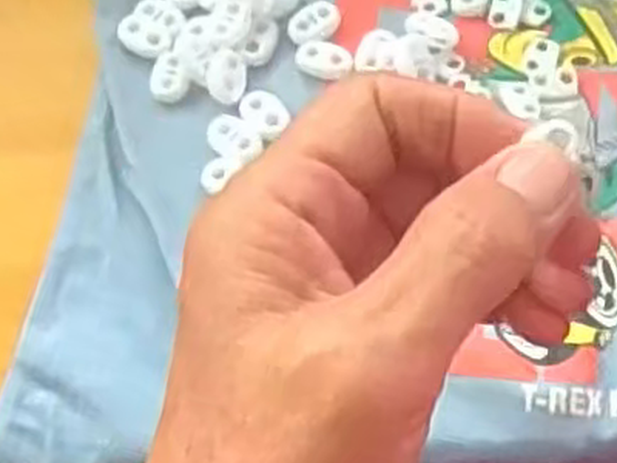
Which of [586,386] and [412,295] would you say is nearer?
[412,295]

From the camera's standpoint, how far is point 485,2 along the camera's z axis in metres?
0.39

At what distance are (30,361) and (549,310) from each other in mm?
190

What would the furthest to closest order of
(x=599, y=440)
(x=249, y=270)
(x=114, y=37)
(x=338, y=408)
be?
1. (x=114, y=37)
2. (x=599, y=440)
3. (x=249, y=270)
4. (x=338, y=408)

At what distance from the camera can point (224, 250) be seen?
0.19m

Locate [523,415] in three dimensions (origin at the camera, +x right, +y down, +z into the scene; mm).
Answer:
(69, 59, 311)

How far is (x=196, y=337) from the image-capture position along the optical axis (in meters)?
0.19

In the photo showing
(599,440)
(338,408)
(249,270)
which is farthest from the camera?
(599,440)

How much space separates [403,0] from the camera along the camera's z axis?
1.288ft

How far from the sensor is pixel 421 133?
206 mm

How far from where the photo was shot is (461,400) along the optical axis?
31.5cm

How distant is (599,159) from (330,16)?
0.396 feet

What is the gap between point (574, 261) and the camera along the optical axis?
209 millimetres

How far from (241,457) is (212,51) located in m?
0.24

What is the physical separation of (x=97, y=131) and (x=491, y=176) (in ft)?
0.71

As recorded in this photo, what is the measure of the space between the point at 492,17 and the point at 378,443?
0.846 ft

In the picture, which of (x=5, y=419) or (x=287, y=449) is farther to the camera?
(x=5, y=419)

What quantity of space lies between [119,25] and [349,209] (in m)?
0.22

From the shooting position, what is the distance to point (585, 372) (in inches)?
12.27

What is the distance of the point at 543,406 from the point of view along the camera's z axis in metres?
0.31

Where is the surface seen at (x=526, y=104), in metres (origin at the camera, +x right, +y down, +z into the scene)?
(0.082, -0.048, 0.363)

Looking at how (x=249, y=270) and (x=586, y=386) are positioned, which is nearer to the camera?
(x=249, y=270)

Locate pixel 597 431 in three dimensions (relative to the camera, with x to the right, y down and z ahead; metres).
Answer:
(0.092, 0.063, 0.307)
